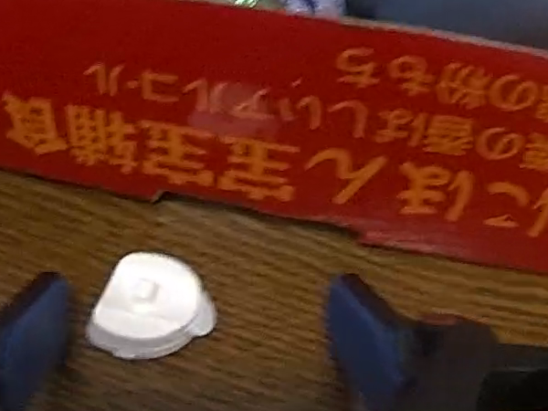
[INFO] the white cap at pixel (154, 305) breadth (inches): 1
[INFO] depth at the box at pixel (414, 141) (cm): 16
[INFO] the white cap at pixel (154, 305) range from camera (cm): 16
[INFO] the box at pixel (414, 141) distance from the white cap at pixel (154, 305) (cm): 7
